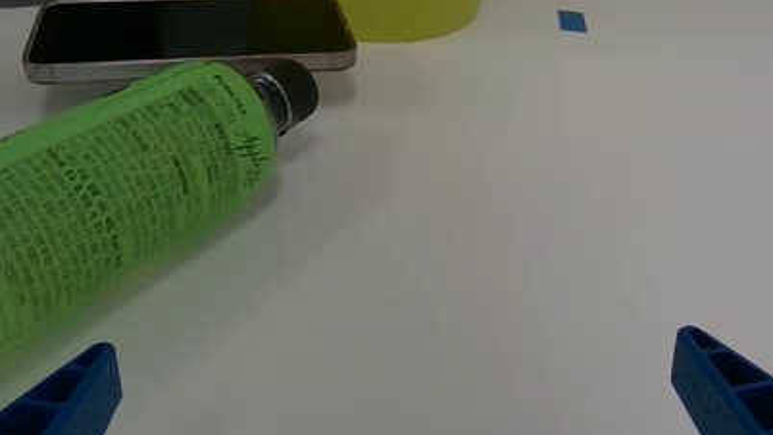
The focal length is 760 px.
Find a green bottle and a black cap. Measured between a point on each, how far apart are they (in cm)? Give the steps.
Green bottle: pixel (16, 237), depth ~ 22.8 cm
Black cap: pixel (295, 83), depth ~ 34.3 cm
Gap in the image plane ~ 8.9 cm
Depth gap = 34.3 - 22.8 = 11.5 cm
Distance = sqrt(gap in the image plane**2 + depth gap**2) = sqrt(8.9**2 + 11.5**2) = 14.5 cm
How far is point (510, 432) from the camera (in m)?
0.24
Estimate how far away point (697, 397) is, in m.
0.14
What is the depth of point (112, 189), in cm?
25.3
